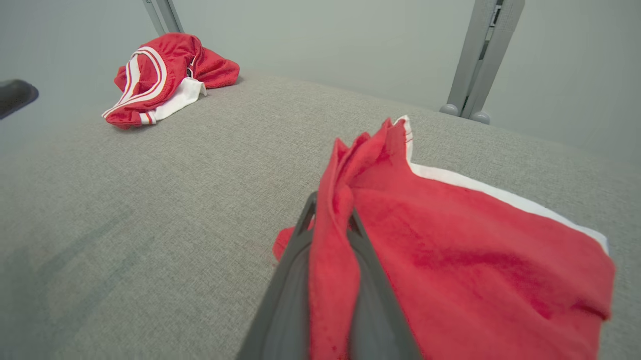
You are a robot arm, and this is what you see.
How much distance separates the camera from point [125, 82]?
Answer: about 15.2 inches
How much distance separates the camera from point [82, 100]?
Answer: about 29.8 inches
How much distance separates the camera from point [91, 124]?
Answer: about 14.1 inches
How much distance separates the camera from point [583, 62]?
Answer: about 15.6 inches
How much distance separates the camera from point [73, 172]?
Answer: about 10.8 inches
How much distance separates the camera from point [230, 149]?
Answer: about 10.6 inches
